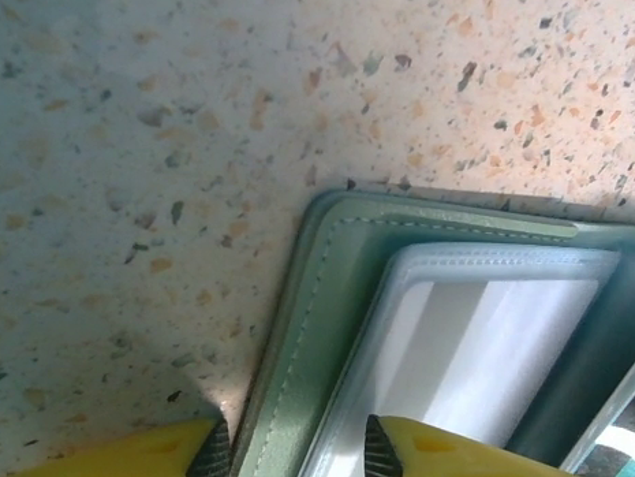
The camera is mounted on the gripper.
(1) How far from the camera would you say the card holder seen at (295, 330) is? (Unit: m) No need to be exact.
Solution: 0.08
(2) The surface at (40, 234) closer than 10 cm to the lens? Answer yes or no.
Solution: yes
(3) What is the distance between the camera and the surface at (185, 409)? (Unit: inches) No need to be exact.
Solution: 3
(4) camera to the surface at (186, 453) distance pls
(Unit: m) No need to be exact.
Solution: 0.07
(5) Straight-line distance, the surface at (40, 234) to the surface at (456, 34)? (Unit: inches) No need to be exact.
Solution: 2
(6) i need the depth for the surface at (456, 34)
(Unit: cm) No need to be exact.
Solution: 7
